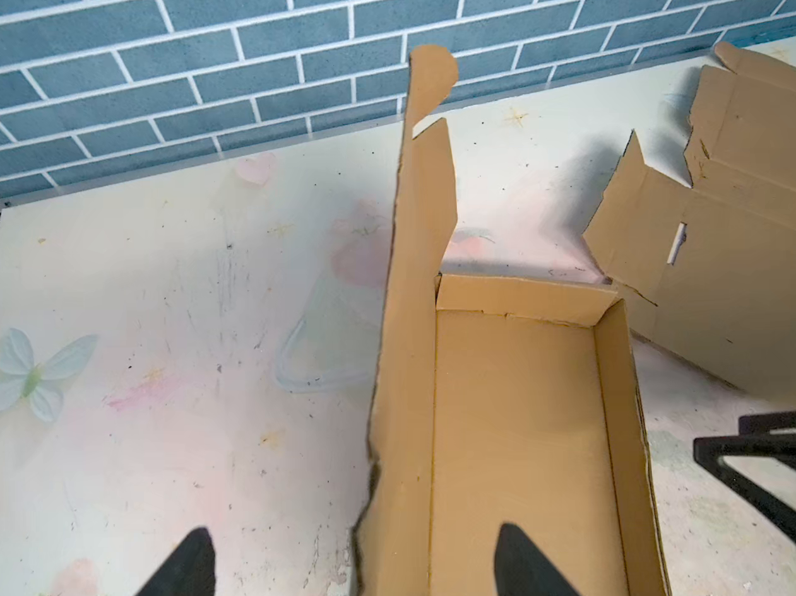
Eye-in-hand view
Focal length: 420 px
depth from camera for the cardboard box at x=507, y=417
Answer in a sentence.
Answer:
The cardboard box at x=507, y=417 is at a depth of 15.4 inches.
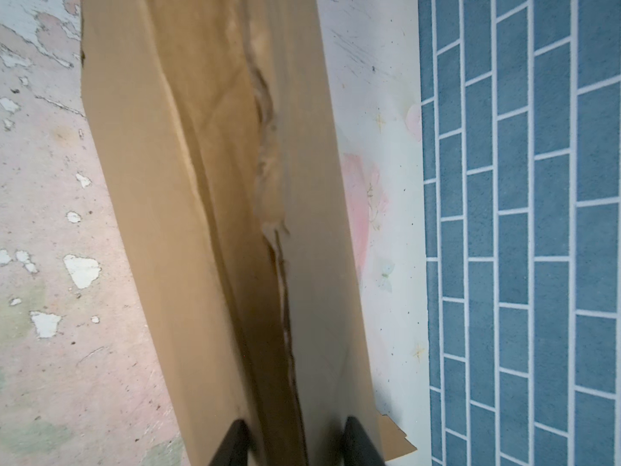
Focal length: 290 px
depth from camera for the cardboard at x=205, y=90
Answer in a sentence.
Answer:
The cardboard at x=205, y=90 is at a depth of 2.7 inches.
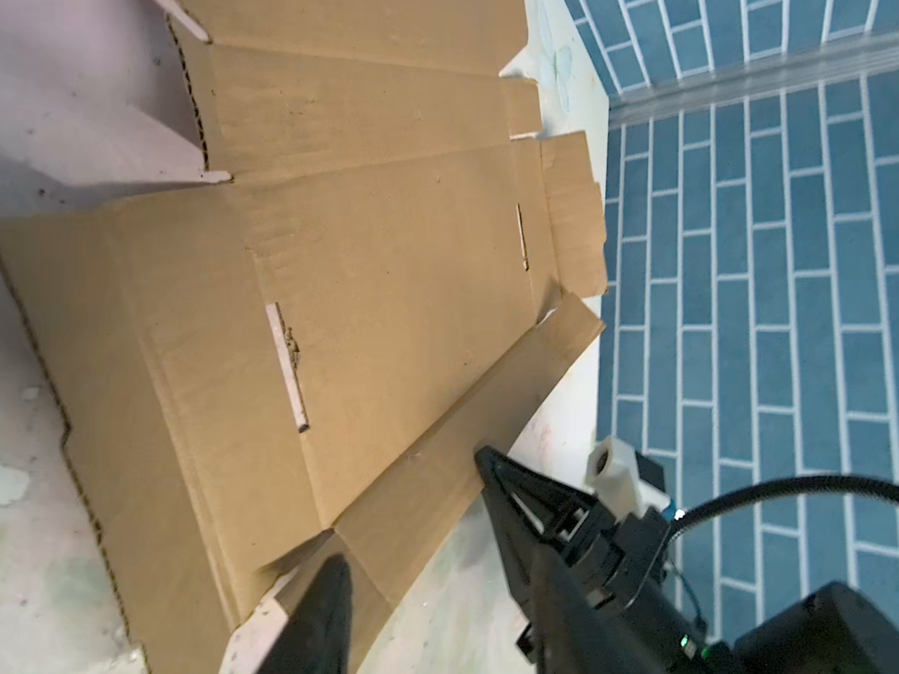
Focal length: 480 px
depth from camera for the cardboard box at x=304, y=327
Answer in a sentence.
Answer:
The cardboard box at x=304, y=327 is at a depth of 8.9 inches.
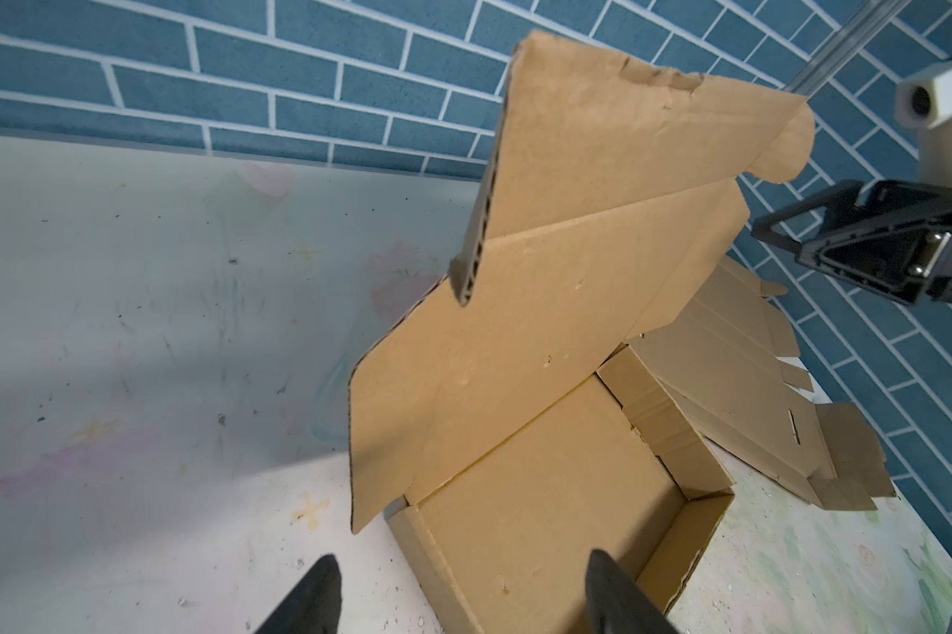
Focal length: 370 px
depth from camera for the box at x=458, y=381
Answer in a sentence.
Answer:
The box at x=458, y=381 is at a depth of 6.8 inches.
